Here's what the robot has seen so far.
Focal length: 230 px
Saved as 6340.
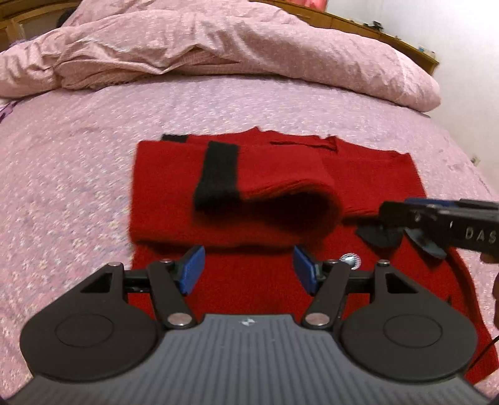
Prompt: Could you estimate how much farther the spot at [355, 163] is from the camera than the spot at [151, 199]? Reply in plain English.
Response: The gap is 109 mm.

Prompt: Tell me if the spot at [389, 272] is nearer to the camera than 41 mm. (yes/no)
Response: no

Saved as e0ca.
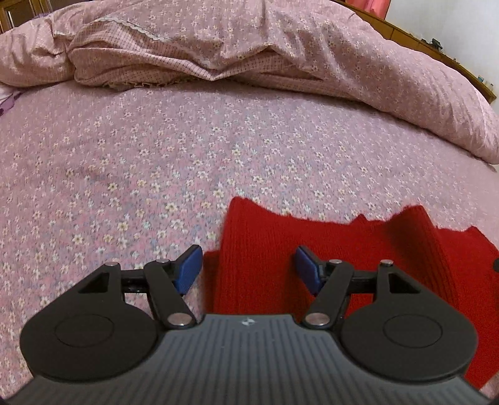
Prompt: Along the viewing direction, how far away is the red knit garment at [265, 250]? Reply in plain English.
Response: It's about 163 mm away.

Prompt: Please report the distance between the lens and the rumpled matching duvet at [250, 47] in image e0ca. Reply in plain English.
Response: It's about 314 mm away.

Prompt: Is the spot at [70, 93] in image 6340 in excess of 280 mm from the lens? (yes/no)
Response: yes

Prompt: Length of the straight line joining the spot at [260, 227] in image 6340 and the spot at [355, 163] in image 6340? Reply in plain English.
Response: Looks like 198 mm.

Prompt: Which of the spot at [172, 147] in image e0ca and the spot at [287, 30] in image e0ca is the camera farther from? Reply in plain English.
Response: The spot at [287, 30] in image e0ca is further.

